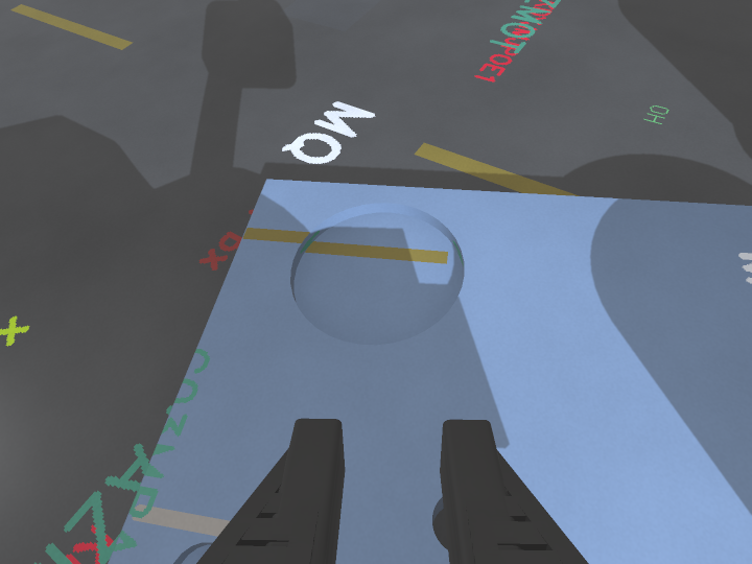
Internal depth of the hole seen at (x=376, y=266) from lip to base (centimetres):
0.4 cm
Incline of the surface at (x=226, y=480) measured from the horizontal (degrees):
0°
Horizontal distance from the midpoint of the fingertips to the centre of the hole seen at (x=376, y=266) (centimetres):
5.8 cm
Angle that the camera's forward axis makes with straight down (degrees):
35°
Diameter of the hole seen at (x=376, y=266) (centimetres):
5.0 cm
